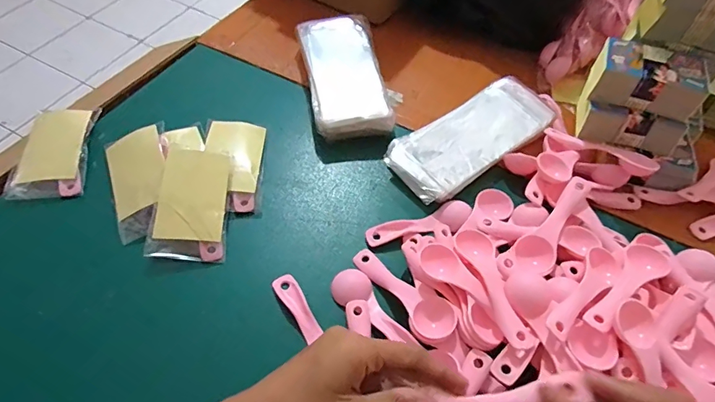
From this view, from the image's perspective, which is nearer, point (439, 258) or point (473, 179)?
point (439, 258)

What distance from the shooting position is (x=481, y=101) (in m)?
0.514

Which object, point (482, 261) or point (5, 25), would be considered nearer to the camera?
point (482, 261)

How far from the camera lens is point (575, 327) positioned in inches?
13.93

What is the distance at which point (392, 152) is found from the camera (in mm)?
474

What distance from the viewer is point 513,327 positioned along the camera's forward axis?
350 mm

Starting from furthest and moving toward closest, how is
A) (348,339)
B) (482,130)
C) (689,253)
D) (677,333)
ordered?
1. (482,130)
2. (689,253)
3. (677,333)
4. (348,339)

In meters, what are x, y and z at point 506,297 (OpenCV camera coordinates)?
(0.124, 0.080, 0.371)

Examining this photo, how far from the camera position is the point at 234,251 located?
42.3 cm

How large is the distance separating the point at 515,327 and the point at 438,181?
164 mm

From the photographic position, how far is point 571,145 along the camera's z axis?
0.479 metres

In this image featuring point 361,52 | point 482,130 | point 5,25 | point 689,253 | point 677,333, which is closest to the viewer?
point 677,333

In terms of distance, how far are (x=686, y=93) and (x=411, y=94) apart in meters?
0.278

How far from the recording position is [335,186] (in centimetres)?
47.4

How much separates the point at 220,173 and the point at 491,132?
0.959ft

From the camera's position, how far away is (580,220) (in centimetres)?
43.2

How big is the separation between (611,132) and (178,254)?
1.463ft

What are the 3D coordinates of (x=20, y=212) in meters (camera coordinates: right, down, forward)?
(-0.325, 0.011, 0.429)

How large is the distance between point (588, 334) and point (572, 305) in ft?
0.080

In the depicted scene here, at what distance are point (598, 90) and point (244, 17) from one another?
0.472m

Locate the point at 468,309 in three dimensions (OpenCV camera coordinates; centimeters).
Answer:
(9.1, 8.9, 36.4)

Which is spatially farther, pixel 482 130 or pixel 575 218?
pixel 482 130

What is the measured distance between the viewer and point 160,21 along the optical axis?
1.897 m
